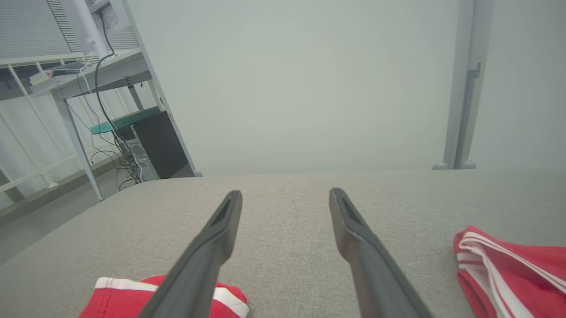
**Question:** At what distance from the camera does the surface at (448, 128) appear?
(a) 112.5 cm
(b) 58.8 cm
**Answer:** b

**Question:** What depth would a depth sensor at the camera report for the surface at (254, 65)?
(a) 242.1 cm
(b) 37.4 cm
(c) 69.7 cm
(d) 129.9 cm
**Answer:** c

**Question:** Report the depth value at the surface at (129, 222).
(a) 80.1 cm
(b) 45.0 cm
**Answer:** b

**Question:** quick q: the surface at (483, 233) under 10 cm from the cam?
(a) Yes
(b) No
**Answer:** b

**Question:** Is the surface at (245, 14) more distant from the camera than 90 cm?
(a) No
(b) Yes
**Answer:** a

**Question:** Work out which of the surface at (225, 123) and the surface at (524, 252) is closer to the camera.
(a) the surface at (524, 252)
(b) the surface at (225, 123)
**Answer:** a

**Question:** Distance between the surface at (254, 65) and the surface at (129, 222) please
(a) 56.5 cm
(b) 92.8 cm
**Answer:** a

